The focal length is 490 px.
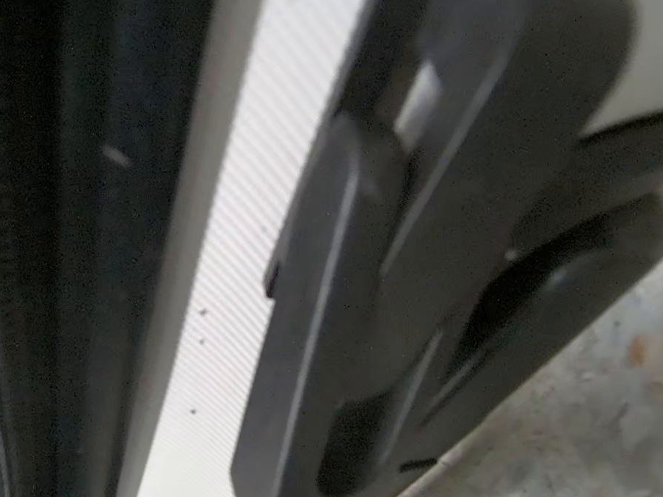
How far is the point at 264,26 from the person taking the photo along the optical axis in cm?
5.6

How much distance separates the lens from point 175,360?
79 millimetres

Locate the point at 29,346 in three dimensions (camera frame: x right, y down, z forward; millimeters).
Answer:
(-40, 12, 60)

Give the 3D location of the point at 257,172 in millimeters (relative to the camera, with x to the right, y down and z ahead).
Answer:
(-10, -8, 63)

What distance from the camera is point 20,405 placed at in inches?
2.53

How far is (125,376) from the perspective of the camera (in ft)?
0.23

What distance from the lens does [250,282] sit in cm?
7.3

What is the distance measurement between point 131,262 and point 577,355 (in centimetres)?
9.2

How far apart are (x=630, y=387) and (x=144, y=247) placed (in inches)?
3.57

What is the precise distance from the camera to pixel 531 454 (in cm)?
11.3

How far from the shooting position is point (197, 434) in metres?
0.10

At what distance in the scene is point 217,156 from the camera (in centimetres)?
6.1

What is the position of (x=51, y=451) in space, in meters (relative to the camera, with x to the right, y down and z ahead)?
(-0.048, 0.032, 0.075)

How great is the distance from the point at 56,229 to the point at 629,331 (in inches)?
3.93

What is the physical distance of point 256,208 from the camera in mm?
66

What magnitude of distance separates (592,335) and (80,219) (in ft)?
0.32
